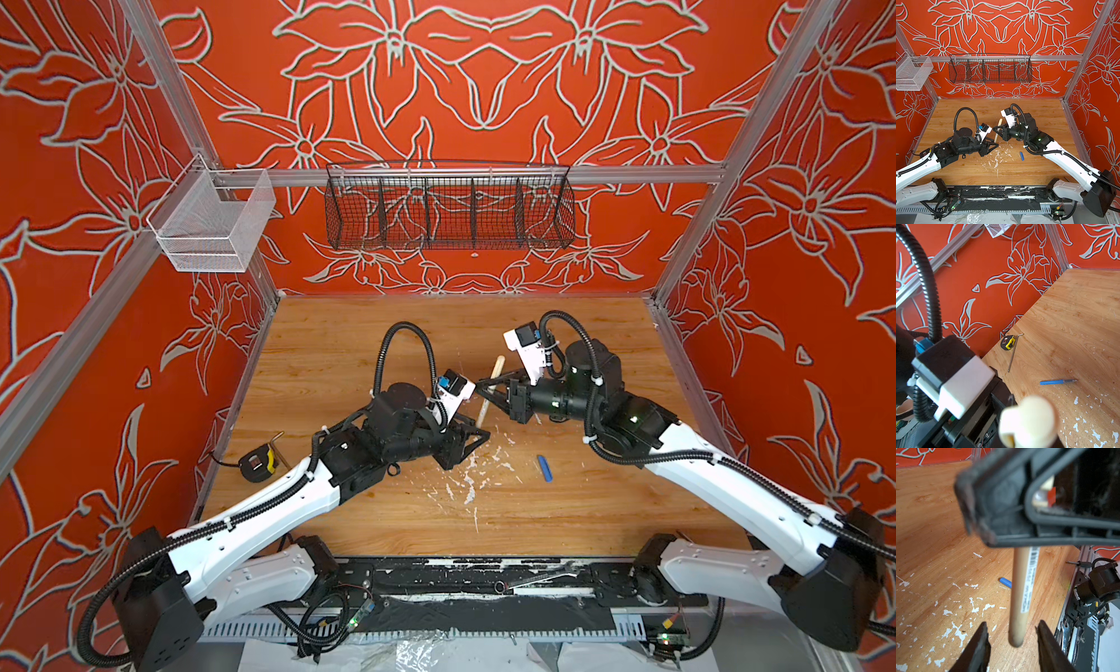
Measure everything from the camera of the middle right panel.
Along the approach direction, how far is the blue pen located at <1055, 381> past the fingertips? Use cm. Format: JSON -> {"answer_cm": 22.0}
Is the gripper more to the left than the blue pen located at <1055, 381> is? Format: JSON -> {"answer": true}
